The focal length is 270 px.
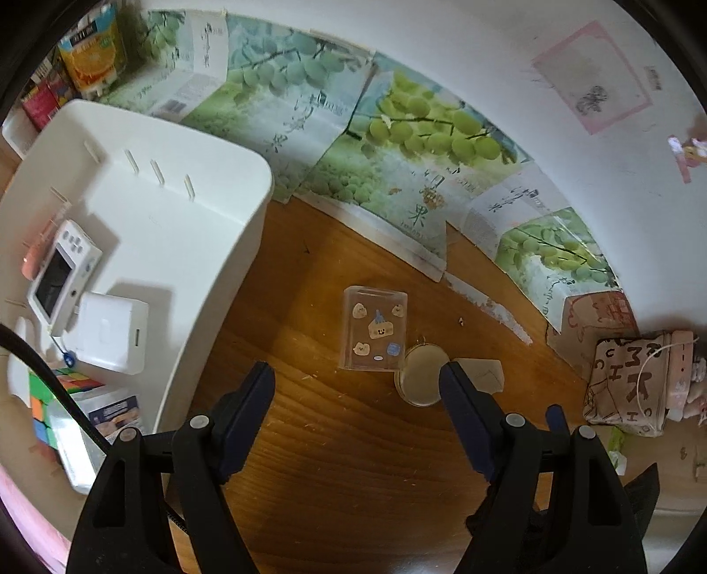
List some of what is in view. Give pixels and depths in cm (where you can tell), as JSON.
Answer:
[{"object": "white charger", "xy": [112, 331]}, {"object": "round beige compact", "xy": [420, 375], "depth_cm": 21.1}, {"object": "pale angular case", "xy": [484, 375], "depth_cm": 22.1}, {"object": "clear sticker-covered box", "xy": [374, 335]}, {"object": "white bin", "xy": [230, 230], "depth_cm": 19.5}, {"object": "colour cube", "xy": [42, 397]}]

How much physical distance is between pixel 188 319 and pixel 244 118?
0.648 feet

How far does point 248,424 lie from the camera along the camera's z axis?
0.081m

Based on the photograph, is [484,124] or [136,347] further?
[484,124]

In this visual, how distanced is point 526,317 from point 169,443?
1.135ft

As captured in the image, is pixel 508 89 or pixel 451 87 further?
pixel 451 87

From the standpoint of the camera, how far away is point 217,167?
0.139 meters

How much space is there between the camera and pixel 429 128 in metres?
0.202

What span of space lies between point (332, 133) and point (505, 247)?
0.755 feet

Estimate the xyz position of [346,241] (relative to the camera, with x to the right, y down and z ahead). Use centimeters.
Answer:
(-0.7, -4.5, 22.5)

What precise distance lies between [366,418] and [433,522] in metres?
0.164

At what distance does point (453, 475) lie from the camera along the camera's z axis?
0.223 m

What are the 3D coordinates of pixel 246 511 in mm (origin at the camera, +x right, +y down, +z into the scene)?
(-92, 184, 162)

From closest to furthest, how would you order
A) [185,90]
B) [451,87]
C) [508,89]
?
[508,89] < [451,87] < [185,90]

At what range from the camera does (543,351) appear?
0.285m

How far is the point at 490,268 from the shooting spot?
0.887ft

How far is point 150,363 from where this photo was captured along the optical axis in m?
0.162

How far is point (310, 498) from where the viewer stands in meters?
0.182
